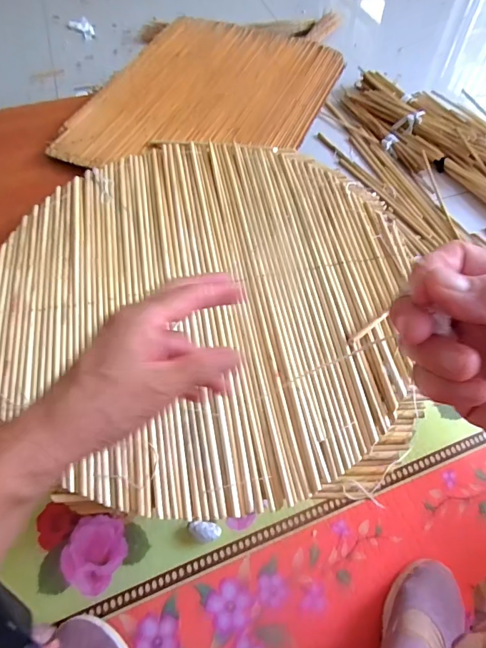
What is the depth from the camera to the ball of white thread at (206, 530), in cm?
63.8
